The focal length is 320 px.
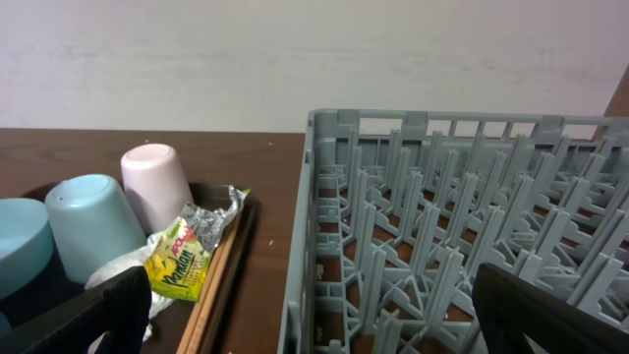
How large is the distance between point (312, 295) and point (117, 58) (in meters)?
0.54

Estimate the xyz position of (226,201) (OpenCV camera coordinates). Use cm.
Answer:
(-11.0, 3.3, 41.2)

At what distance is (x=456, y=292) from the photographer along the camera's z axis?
0.895 ft

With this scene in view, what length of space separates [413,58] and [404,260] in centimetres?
37.1

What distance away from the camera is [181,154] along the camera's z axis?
533 mm

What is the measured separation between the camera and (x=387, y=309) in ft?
0.88

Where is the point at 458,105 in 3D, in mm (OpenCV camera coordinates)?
(269, -128, 582)

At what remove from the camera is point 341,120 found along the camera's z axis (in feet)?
1.46

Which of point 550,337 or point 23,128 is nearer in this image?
point 550,337

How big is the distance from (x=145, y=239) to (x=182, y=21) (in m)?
0.37

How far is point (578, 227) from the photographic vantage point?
0.37 metres

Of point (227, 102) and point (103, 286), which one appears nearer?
point (103, 286)

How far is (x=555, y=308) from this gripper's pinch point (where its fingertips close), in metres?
0.06

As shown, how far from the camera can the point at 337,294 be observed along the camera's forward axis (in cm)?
27.5

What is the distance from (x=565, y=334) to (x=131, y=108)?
0.68m

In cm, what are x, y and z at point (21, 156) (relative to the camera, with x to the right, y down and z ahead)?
(-47.6, -3.1, 51.8)

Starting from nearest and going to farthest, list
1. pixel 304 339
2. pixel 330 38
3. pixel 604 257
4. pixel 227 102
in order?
pixel 304 339 < pixel 604 257 < pixel 330 38 < pixel 227 102

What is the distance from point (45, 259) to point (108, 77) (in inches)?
15.14

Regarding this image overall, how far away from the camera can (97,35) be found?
535 mm

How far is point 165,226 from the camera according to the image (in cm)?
35.4

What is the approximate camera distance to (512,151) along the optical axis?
39.2cm

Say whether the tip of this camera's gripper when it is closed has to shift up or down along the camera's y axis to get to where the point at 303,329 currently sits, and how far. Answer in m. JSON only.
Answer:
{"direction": "down", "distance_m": 0.052}

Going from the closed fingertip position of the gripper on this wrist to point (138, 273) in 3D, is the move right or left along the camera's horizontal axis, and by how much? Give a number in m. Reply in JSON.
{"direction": "left", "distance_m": 0.049}

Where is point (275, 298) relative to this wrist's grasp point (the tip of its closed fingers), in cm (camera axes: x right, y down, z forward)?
(-3.3, 7.7, 19.6)

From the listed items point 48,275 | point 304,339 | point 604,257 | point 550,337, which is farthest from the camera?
point 48,275

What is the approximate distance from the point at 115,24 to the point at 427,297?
24.00 inches

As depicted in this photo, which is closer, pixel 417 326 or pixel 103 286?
pixel 103 286
